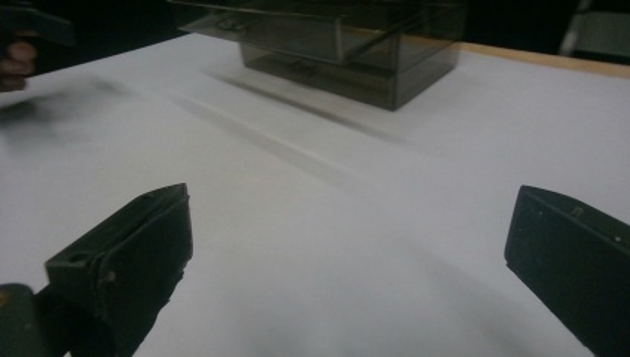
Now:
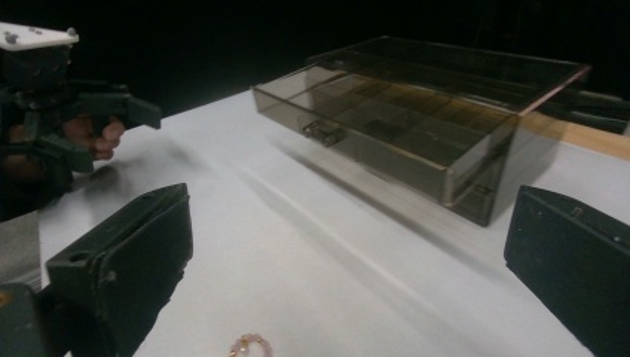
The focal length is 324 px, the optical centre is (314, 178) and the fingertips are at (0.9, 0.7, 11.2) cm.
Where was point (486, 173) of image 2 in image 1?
[382, 48]
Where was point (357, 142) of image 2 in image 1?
[264, 24]
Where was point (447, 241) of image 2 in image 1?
[360, 123]
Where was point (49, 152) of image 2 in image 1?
out of view
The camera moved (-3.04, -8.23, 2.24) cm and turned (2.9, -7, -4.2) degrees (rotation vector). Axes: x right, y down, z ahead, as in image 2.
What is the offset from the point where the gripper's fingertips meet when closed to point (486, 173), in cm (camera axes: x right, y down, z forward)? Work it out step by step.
Same point in image 1: (382, 48)
Lens distortion: small
With the camera's turn undone = (382, 48) rotated by (-2.9, 7, 4.2) degrees = (432, 69)
Disparity in y = 69 - 173 = -104 px
Pixels from centre = 69 - 178 = -109 px
Depth = (focal length · move down - pixels from centre · move ahead) / disparity = (324 · (-8.23) - (-109) · 2.24) / (-104) = (-2666.52 - (-244.16)) / (-104) = -2422.36 / (-104) = 23.3 cm
Right of the camera = (x - centre x) · depth / focal length = (486 - 314) · 23.3 / 324 = 12.4 cm
Down from the camera = (y - centre y) · depth / focal length = (173 - 178) · 23.3 / 324 = -0.4 cm
Offset = (right, down, depth) - fingertips = (12.4, -0.4, 23.3) - (0.9, 0.7, 11.2) = (11.5, -1.1, 12.1) cm
Would closing now pinch that exact spot? no
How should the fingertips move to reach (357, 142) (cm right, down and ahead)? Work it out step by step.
Same point in image 1: (264, 24)
Lens distortion: small
With the camera's turn undone = (264, 24) rotated by (-2.9, 7, 4.2) degrees = (315, 43)
Disparity in y = 43 - 142 = -99 px
Pixels from centre = 43 - 178 = -135 px
Depth = (focal length · move down - pixels from centre · move ahead) / disparity = (324 · (-8.23) - (-135) · 2.24) / (-99) = (-2666.52 - (-302.4)) / (-99) = -2364.12 / (-99) = 23.9 cm
Right of the camera = (x - centre x) · depth / focal length = (357 - 314) · 23.9 / 324 = 3.2 cm
Down from the camera = (y - centre y) · depth / focal length = (142 - 178) · 23.9 / 324 = -2.7 cm
Offset = (right, down, depth) - fingertips = (3.2, -2.7, 23.9) - (0.9, 0.7, 11.2) = (2.3, -3.4, 12.7) cm
Would closing now pinch that exact spot? no
